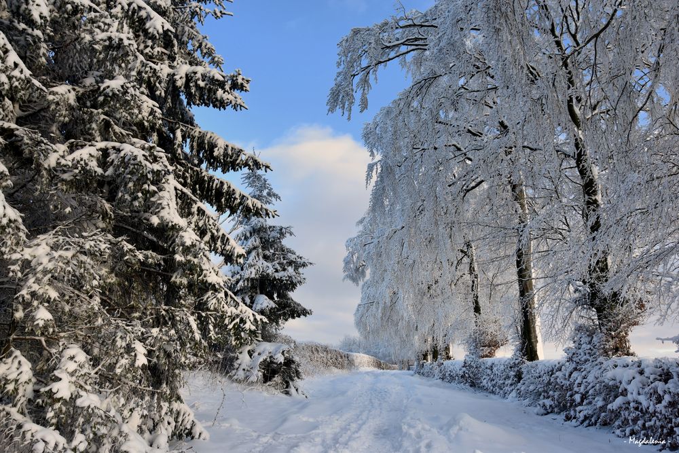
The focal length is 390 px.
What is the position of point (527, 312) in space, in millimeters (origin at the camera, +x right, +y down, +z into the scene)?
(4547, 2088, 9391)

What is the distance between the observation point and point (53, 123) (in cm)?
533

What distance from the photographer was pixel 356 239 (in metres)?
24.1

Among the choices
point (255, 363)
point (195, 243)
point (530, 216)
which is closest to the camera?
point (195, 243)

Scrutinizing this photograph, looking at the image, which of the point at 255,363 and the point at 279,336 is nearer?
the point at 255,363

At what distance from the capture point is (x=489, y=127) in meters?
7.29

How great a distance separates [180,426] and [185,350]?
1140 mm

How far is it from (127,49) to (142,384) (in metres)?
4.59

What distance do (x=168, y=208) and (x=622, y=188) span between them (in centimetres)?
541

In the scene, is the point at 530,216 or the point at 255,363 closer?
the point at 530,216

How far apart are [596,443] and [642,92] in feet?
16.3

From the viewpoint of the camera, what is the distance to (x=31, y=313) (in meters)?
3.85

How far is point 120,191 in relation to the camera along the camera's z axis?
4965mm

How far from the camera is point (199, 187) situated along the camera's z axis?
714cm

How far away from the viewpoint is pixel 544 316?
24.2 feet

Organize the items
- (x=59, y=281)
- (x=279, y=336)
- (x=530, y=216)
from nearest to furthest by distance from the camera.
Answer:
(x=59, y=281) → (x=530, y=216) → (x=279, y=336)

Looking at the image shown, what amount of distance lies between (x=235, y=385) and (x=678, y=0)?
1187cm

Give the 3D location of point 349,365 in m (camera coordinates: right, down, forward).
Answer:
(0.84, 11.86, 33.19)

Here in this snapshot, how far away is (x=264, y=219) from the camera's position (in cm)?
1298

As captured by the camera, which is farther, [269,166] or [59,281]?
[269,166]

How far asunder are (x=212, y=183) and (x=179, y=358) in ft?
10.1

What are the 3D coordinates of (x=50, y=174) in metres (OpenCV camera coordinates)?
(-3.32, -0.59, 4.45)

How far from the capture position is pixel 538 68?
534cm
